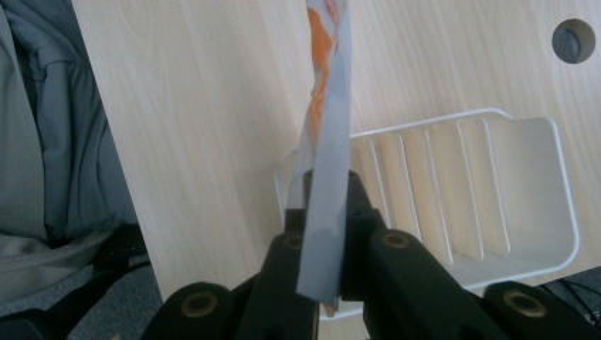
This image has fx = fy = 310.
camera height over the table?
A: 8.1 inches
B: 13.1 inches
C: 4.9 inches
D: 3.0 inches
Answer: B
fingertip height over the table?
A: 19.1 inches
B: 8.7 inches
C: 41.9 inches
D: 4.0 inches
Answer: B
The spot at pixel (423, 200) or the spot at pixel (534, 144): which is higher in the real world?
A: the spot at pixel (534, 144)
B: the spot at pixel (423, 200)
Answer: A
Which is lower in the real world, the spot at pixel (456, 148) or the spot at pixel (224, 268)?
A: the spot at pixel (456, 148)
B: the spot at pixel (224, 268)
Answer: B
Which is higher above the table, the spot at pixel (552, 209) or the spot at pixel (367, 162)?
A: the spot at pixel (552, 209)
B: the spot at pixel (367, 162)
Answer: A
